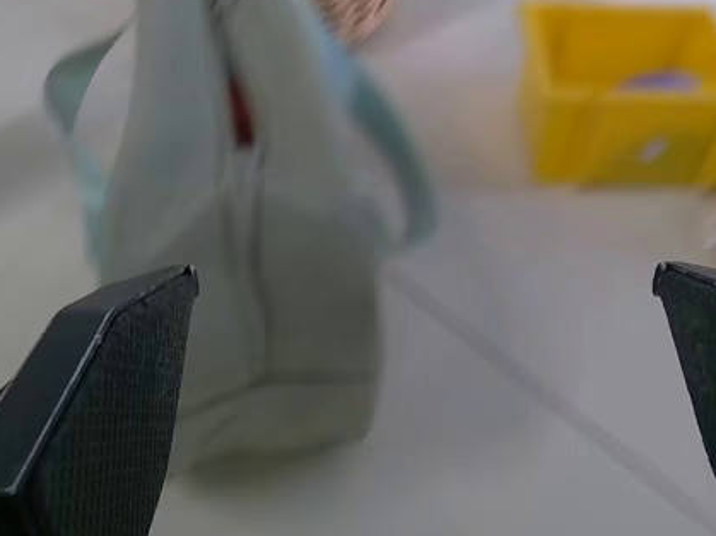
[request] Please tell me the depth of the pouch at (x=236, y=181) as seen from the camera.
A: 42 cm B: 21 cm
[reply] B
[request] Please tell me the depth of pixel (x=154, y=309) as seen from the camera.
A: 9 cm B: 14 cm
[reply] A
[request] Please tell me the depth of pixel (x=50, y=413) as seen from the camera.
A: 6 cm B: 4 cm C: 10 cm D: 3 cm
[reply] A
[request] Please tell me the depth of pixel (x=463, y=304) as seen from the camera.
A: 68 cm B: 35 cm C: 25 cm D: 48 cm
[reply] B
